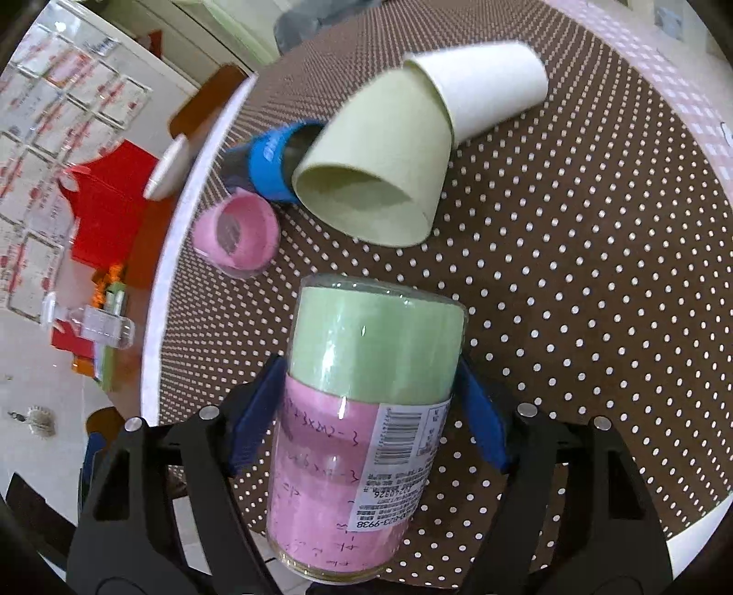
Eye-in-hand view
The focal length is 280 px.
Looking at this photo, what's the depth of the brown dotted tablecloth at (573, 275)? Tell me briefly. 4.7 inches from the camera.
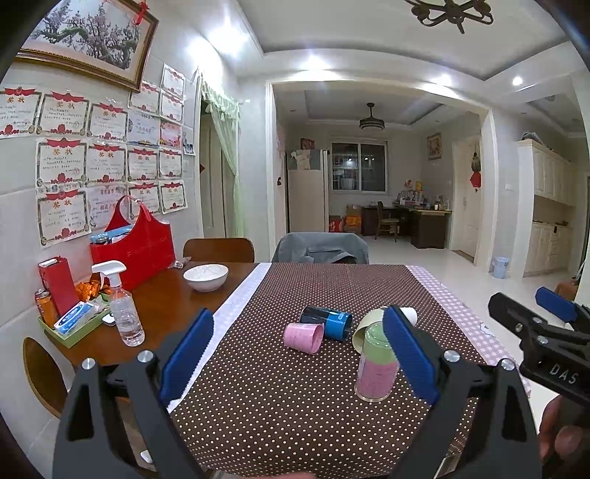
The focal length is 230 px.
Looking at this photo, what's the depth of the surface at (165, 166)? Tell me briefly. 48.4 inches from the camera.
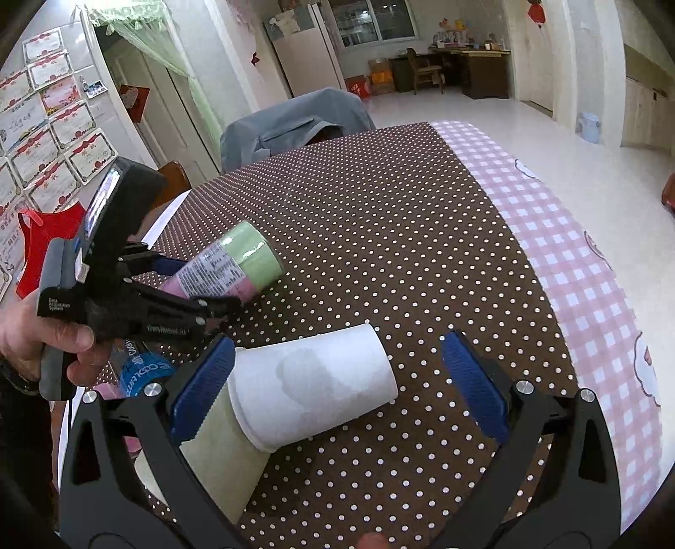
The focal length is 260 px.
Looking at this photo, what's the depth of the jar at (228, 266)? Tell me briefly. 8.1 inches from the camera.
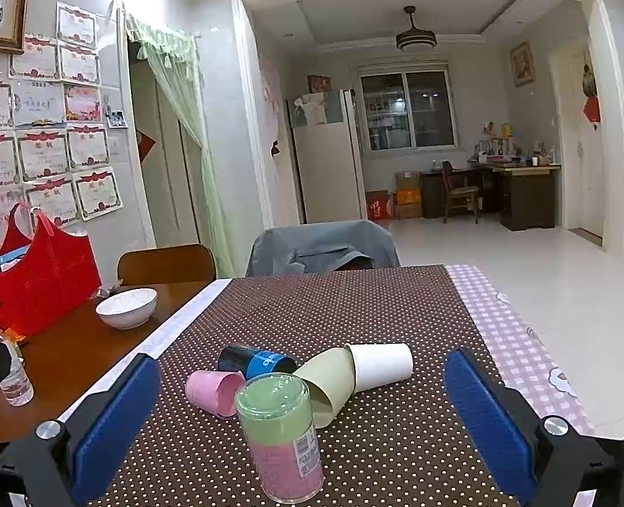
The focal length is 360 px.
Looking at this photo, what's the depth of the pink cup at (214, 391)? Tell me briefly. 17.1 inches from the camera.
